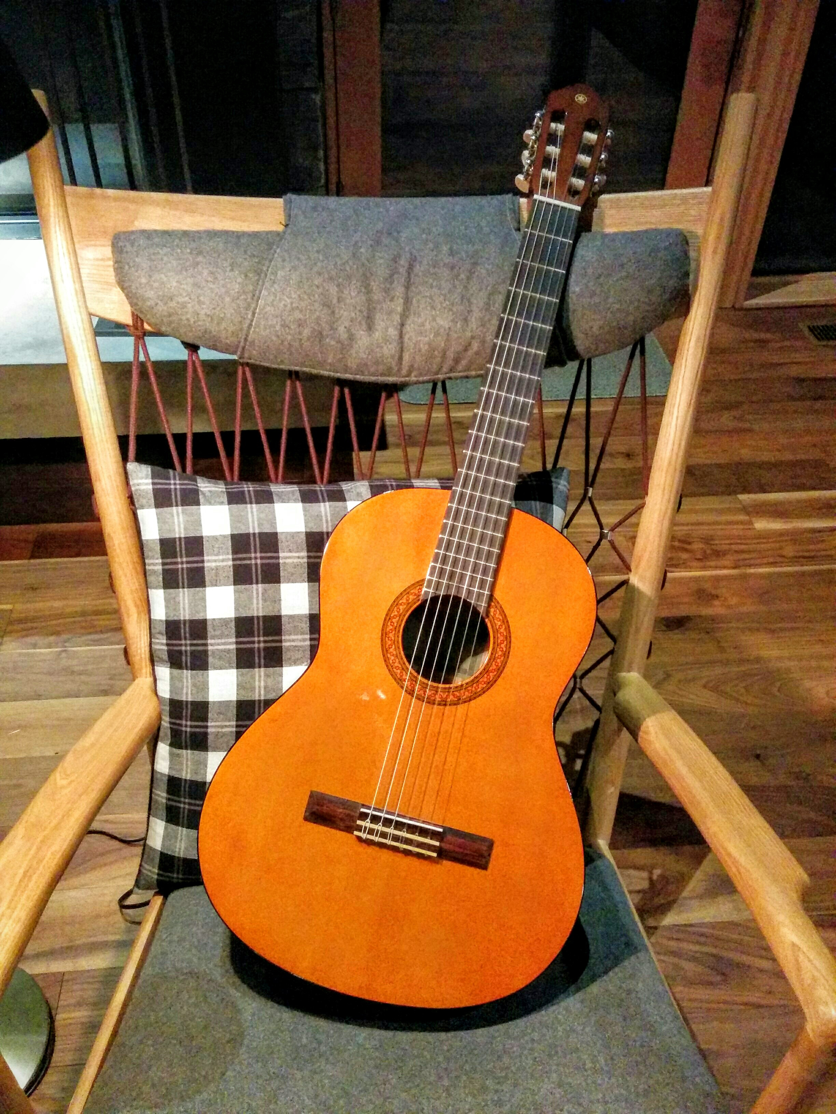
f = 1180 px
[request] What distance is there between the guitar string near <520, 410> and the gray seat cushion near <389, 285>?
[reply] 0.19 m
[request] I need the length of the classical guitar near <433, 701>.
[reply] 0.95 m
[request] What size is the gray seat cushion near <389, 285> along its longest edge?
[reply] 0.59 m
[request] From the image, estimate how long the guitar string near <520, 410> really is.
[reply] 0.68 m
